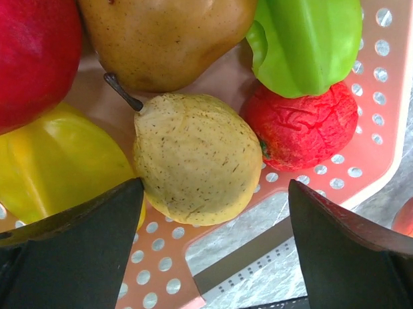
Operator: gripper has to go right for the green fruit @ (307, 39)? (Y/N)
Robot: Y
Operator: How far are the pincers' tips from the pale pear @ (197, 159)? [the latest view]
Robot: around 2.8 cm
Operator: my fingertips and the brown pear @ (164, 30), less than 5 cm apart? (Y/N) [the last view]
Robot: N
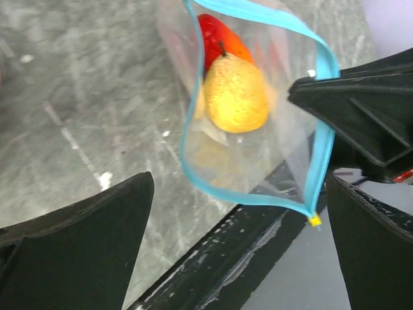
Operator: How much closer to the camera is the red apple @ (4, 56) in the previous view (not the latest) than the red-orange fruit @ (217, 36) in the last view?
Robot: 22.3 cm
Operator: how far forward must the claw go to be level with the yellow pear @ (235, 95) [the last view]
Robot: around 13.3 cm
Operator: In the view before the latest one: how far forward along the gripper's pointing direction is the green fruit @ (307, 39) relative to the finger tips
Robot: around 3.3 cm
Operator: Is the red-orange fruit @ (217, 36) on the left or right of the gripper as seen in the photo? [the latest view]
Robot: left
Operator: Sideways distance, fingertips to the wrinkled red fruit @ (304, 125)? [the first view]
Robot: 4.9 cm right
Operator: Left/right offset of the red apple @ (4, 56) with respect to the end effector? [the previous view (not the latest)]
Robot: 5.8 cm left
